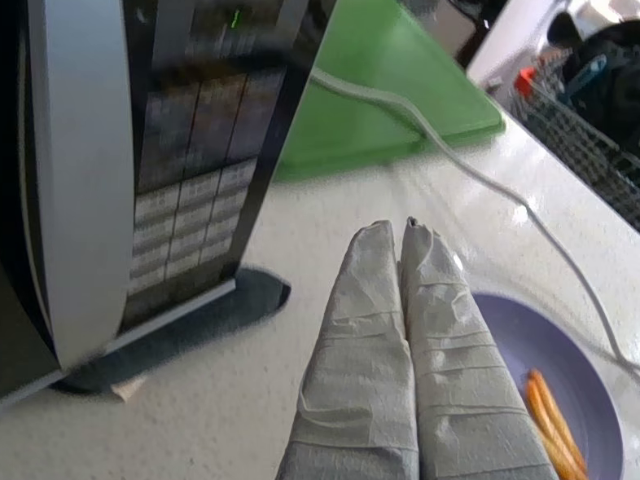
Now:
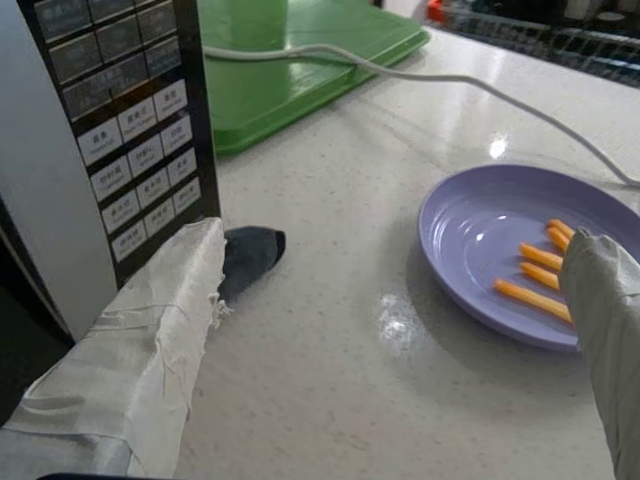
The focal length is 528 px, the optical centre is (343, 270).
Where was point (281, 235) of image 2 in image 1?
[287, 289]
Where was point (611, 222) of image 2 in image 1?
[585, 393]
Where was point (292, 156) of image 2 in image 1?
[330, 205]
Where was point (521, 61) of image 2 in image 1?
[577, 187]
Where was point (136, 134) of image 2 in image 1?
[193, 198]
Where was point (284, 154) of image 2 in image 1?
[323, 199]
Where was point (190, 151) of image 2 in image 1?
[236, 212]
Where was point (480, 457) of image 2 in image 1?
out of view
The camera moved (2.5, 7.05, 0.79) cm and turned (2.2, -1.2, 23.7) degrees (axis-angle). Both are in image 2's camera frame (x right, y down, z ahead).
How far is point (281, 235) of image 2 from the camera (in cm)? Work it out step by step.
Same point in image 1: (287, 289)
Lens distortion: small
With the camera's turn undone = (287, 289) rotated by (-2.2, 1.2, -23.7) degrees = (314, 327)
Parallax in y = 327 − 235 = 92 px
Pixels from centre = 327 − 270 = 57 px
Depth = (focal length × move down − pixels from centre × move ahead) ÷ parallax = (528 × 7.05 − 57 × 0.79) ÷ 92 = (3722.4 − 45.03) ÷ 92 = 3677.37 ÷ 92 = 40.0 cm
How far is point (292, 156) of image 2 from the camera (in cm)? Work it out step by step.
Same point in image 1: (330, 205)
Lens distortion: small
With the camera's turn undone = (330, 205) rotated by (-2.2, 1.2, -23.7) degrees = (320, 233)
Parallax in y = 233 − 156 = 77 px
Pixels from centre = 233 − 270 = -37 px
Depth = (focal length × move down − pixels from centre × move ahead) ÷ parallax = (528 × 7.05 − (-37) × 0.79) ÷ 77 = (3722.4 − (-29.23)) ÷ 77 = 3751.63 ÷ 77 = 48.7 cm
